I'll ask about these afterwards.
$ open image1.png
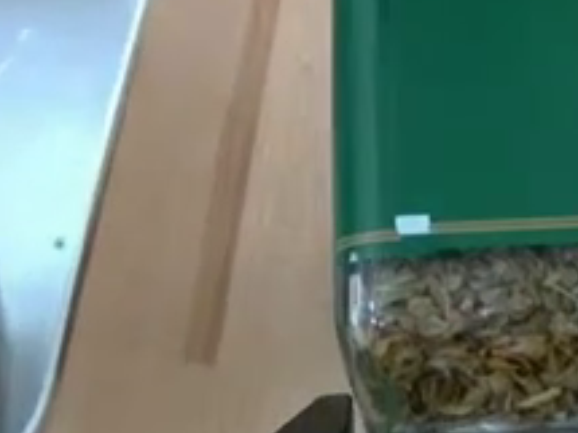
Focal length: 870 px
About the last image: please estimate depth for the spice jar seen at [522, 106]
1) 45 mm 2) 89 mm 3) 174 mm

2) 89 mm

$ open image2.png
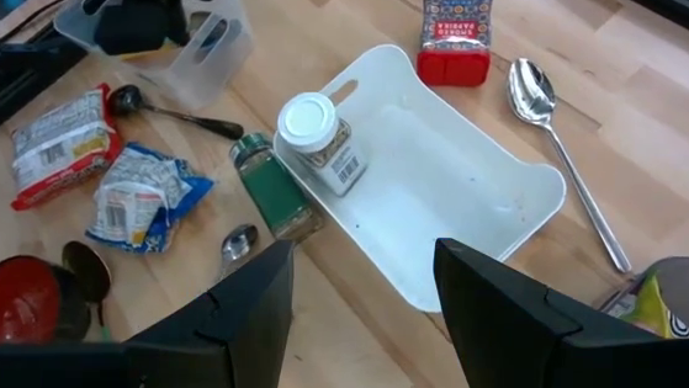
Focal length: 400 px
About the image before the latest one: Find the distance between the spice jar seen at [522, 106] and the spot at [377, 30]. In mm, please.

18 mm

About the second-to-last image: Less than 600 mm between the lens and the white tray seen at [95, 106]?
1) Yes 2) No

1) Yes

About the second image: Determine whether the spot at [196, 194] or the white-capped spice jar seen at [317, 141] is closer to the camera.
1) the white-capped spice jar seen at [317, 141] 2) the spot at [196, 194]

1) the white-capped spice jar seen at [317, 141]

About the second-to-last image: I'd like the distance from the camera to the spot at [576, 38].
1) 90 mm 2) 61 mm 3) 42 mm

1) 90 mm

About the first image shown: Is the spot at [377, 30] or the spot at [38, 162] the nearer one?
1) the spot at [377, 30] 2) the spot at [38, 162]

1) the spot at [377, 30]

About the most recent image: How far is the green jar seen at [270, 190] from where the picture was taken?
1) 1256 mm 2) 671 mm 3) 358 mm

3) 358 mm

